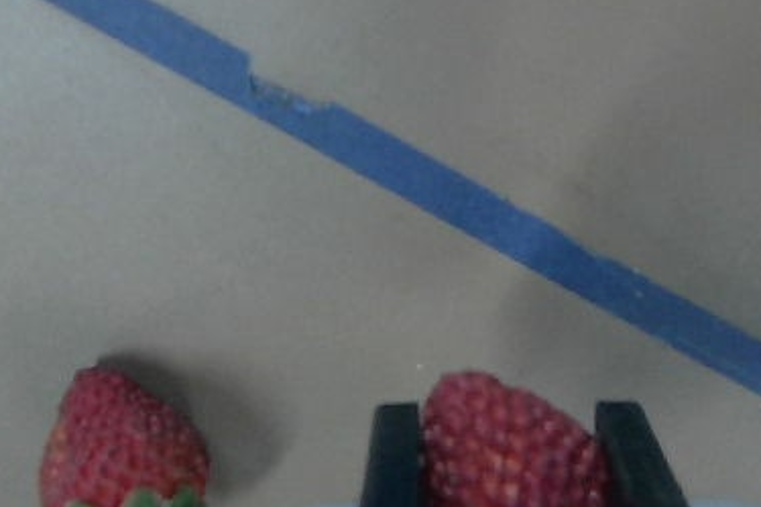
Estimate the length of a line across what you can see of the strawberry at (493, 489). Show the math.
Physical size ≈ 2.6 cm
Edges: (424, 489), (605, 489)
Apparent size = 605 - 424 = 181 px
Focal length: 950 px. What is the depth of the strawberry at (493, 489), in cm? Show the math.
Depth = focal length * physical size / apparent size = 950 * 2.6 / 181 = 13.6 cm
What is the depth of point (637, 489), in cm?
12.8
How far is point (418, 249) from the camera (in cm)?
17.7
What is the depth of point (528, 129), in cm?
16.8
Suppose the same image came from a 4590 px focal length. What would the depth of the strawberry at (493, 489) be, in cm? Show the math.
Depth = focal length * physical size / apparent size = 4590 * 2.6 / 181 = 65.9 cm
